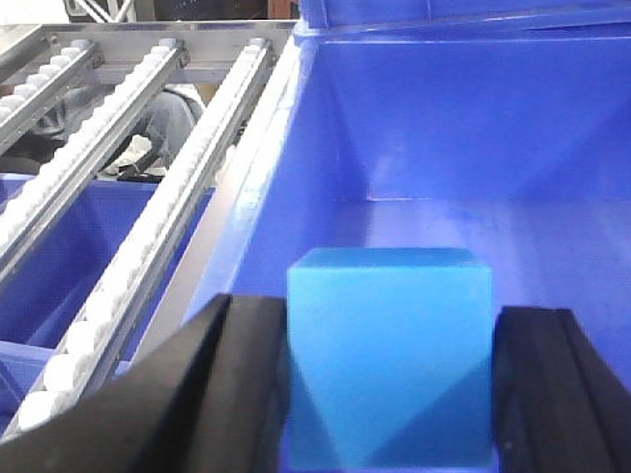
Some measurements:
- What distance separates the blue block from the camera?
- Roughly 108 mm.
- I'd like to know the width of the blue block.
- Roughly 33 mm.
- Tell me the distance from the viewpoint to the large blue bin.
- Roughly 611 mm.
